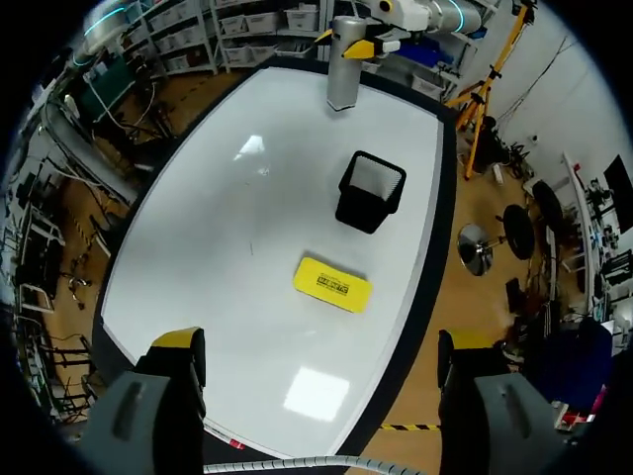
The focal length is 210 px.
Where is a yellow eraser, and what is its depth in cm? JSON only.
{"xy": [346, 291], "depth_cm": 28.8}
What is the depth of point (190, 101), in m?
1.47
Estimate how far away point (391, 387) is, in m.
0.27
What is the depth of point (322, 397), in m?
0.26
